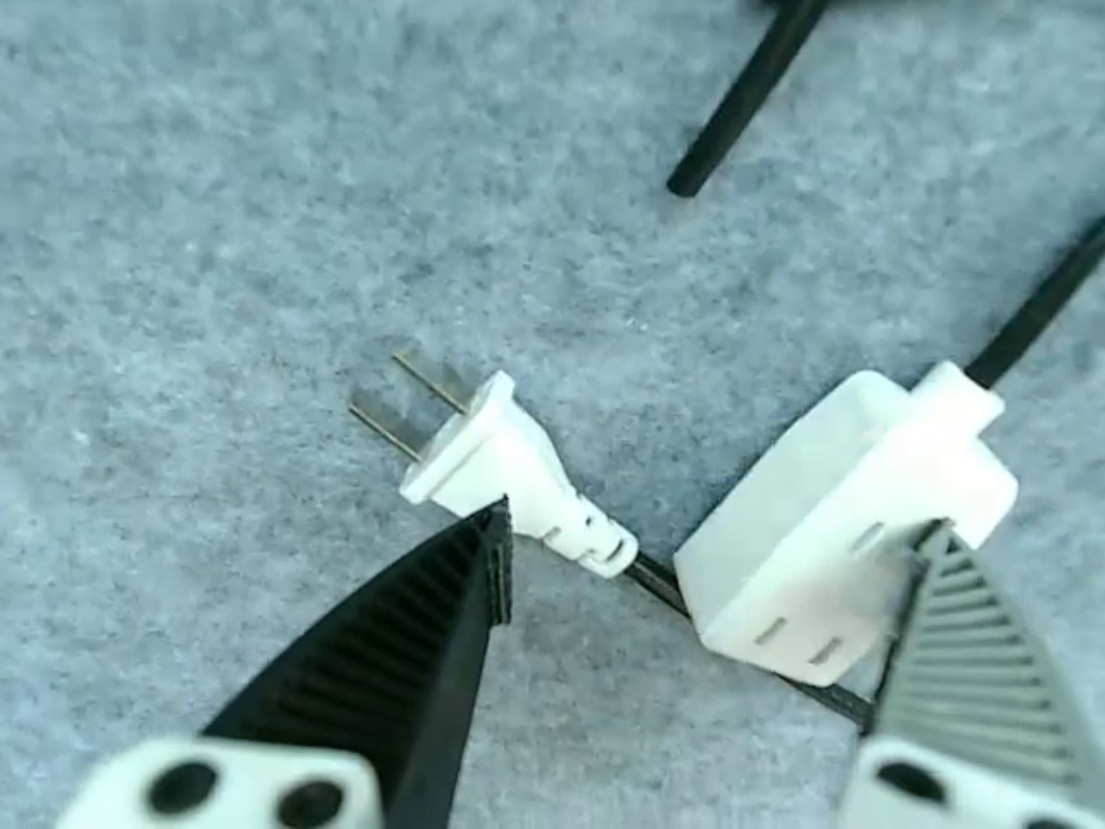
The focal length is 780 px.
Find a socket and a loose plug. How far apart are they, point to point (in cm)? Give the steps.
Socket: at (846, 520), depth: about 11.4 cm
Loose plug: at (503, 456), depth: about 12.4 cm
Offset in the image plane: about 5.2 cm
Depth offset = 12.4 - 11.4 = 1.0 cm
Total distance = sqrt(offset in the image plane^2 + depth offset^2) = sqrt(5.2^2 + 1.0^2) = 5.3 cm
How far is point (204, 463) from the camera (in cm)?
13.9
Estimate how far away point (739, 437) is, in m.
0.13
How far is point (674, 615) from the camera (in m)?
0.16
